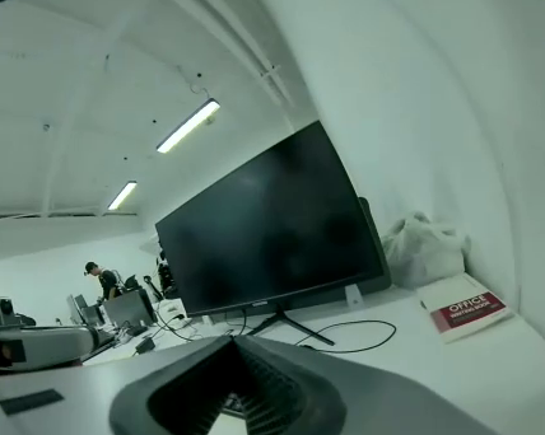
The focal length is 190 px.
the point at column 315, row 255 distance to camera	16.8 inches
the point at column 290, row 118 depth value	115.3 inches
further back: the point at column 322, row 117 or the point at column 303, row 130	The point at column 322, row 117
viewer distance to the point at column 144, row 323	34.8 inches
